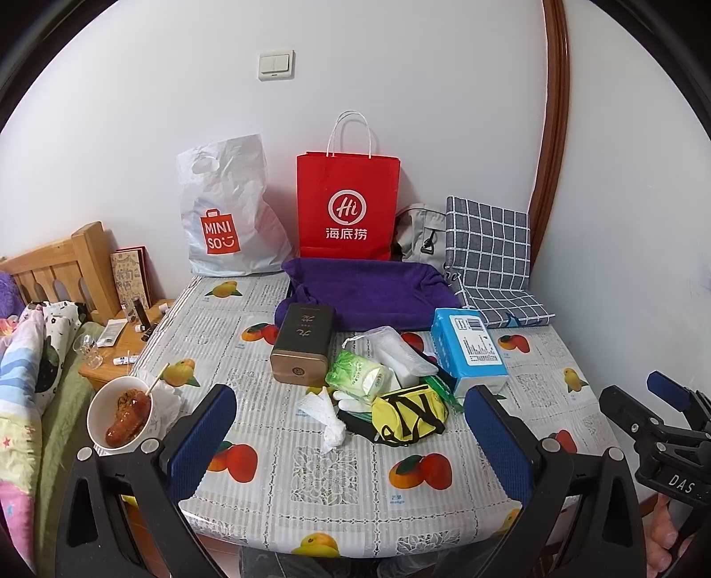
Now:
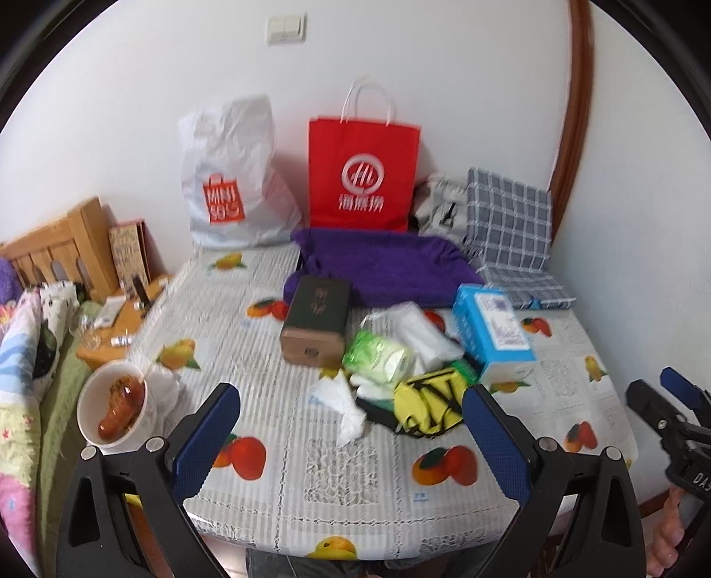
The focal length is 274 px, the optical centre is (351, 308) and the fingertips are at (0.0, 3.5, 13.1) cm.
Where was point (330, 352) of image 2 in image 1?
[315, 371]
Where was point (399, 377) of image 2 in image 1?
[375, 392]
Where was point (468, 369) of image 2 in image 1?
[440, 384]
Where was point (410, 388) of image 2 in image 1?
[386, 401]
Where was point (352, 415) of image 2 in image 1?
[333, 425]
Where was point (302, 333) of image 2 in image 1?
[291, 353]
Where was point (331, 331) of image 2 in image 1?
[316, 352]
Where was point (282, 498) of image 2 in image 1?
[271, 498]
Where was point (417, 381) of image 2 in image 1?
[392, 395]
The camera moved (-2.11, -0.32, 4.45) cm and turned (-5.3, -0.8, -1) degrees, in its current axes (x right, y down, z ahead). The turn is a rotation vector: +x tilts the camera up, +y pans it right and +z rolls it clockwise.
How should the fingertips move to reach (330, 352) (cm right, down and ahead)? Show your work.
In image 1: (315, 371)
Lens distortion: too large to triangulate
Estimated depth ≈ 33.7 cm
Right of the camera = (x - centre x) × depth / focal length = (330 - 351) × 33.7 / 274 = -2.6 cm
Down from the camera = (y - centre y) × depth / focal length = (352 - 308) × 33.7 / 274 = 5.4 cm
Offset = (right, down, depth) - fingertips = (-2.6, 5.4, 33.7) - (0.0, 3.5, 13.1) = (-2.6, 1.9, 20.6) cm
Between the fingers? no
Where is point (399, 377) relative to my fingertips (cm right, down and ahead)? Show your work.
In image 1: (375, 392)
Lens distortion: small
With the camera's turn undone = (375, 392) rotated by (5.3, 0.8, 1) degrees = (377, 365)
Shift in x = 377 - 399 = -22 px
Pixels from centre = 377 - 351 = 26 px
Depth = (focal length × move right - pixels from centre × move ahead) / shift = (274 × (-2.11) - 26 × 4.45) / (-22) = (-578.14 - 115.7) / (-22) = -693.84 / (-22) = 31.5 cm
Right of the camera ≈ 5.7 cm
Down from the camera ≈ 8.1 cm
Offset = (right, down, depth) - fingertips = (5.7, 8.1, 31.5) - (0.0, 3.5, 13.1) = (5.7, 4.6, 18.4) cm
Between the fingers? no
